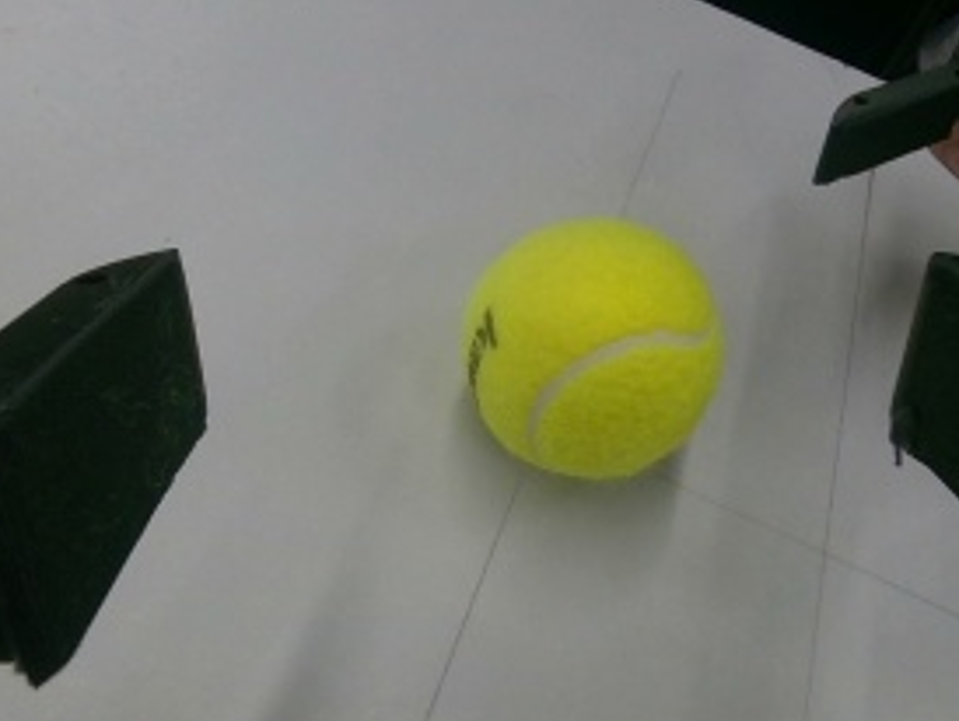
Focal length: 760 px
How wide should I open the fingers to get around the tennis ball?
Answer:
The tennis ball: about 6.3 centimetres.
